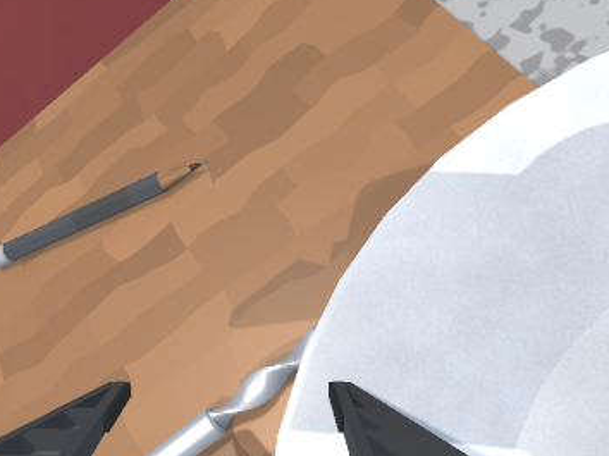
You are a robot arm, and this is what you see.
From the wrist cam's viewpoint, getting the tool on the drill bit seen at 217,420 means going down.
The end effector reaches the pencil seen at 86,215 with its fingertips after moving 2.5 inches to the left, 1.5 inches up and 3.7 inches forward.
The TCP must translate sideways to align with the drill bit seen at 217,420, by 0.2 inches to the left.
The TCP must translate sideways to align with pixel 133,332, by 1.5 inches to the left.
